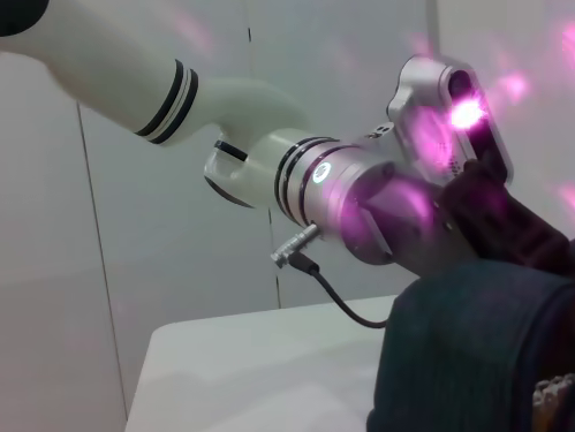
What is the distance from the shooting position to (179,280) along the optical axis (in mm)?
1544

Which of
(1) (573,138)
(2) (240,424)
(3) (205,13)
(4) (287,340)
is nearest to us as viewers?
(2) (240,424)

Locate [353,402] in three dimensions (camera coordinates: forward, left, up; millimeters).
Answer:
(512, -48, -136)

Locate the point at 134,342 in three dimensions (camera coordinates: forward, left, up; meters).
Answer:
(1.578, 0.343, -0.284)

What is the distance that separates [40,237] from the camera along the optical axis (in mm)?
1536

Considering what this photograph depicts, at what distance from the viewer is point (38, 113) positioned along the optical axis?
1.48 meters

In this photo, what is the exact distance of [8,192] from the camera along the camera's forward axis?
151.6 centimetres

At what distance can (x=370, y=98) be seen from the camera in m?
1.44

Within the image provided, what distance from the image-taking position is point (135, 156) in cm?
149.2

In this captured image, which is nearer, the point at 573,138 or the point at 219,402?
the point at 219,402

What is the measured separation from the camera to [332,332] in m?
0.65

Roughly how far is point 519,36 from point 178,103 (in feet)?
2.47

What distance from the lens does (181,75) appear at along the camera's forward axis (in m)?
0.46

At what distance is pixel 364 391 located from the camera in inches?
20.84

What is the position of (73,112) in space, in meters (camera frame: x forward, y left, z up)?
(1.478, 0.452, 0.219)

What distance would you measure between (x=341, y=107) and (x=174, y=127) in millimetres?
1020

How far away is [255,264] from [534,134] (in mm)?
692

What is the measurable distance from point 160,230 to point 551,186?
32.93 inches

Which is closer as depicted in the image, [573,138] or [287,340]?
[287,340]

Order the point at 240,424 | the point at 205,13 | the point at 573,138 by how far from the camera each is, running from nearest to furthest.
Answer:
the point at 240,424
the point at 573,138
the point at 205,13

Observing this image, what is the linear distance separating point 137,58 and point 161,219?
1098 mm

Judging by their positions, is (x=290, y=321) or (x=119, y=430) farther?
(x=119, y=430)

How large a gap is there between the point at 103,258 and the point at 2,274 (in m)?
0.23
